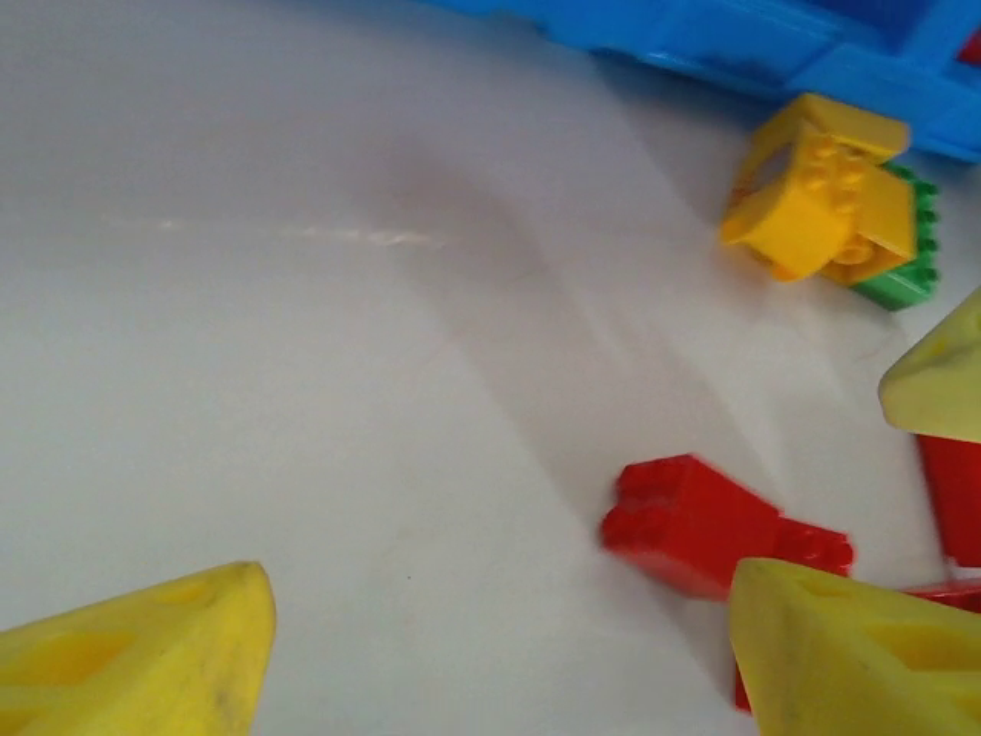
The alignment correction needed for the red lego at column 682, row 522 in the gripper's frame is 5 cm right and 4 cm down.
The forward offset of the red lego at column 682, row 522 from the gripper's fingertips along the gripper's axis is 7 cm.
